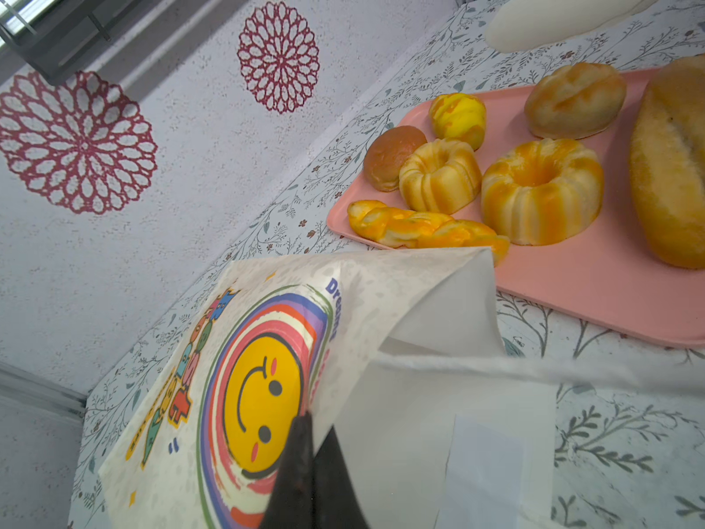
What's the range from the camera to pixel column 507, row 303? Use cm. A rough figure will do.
Approx. 28 cm
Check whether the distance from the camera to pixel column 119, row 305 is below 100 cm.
Yep
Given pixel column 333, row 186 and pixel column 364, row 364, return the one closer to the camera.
Pixel column 364, row 364
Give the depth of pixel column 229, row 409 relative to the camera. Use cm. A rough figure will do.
Approx. 10 cm
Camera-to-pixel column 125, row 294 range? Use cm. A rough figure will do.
Approx. 52 cm
